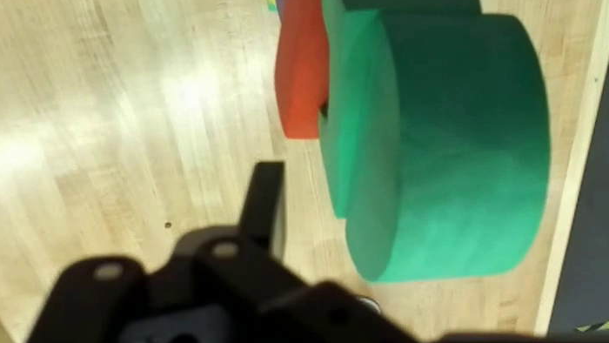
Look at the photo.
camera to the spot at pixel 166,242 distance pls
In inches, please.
About 24.6 in
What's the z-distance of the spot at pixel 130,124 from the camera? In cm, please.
About 53.3 cm
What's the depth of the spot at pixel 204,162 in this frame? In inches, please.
About 22.5 in
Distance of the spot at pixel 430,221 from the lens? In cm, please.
About 15.1 cm
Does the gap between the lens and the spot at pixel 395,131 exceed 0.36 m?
No
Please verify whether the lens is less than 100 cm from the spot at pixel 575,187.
Yes
